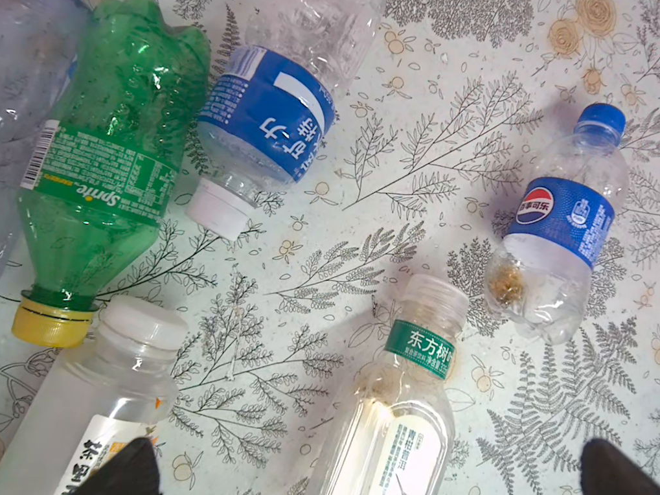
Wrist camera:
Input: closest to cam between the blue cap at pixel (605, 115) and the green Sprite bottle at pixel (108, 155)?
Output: The green Sprite bottle
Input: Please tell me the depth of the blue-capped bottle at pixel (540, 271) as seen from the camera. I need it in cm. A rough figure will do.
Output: About 26 centimeters
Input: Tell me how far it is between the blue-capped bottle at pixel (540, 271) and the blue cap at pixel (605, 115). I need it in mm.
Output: About 118 millimeters
